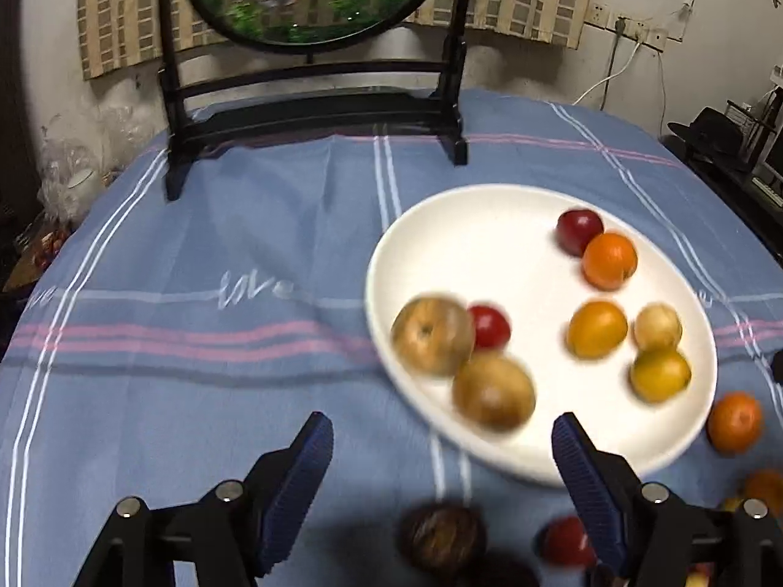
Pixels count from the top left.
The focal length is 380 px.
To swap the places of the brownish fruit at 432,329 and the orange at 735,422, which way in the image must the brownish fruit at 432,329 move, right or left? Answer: Right.
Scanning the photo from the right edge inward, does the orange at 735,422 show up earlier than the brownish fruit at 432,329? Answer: Yes.
